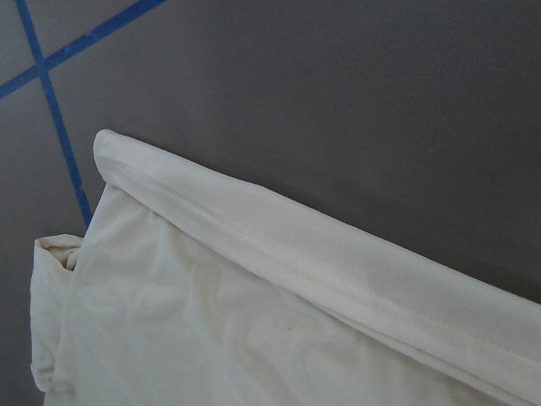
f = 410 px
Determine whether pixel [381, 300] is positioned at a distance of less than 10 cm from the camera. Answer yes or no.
No.
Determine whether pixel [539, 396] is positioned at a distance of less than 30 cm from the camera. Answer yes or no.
Yes.
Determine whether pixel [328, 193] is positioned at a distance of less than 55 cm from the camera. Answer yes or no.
Yes.
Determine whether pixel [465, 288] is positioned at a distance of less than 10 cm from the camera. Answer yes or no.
No.
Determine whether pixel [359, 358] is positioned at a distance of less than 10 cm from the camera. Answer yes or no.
No.
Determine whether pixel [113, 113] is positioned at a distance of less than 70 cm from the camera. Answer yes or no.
Yes.
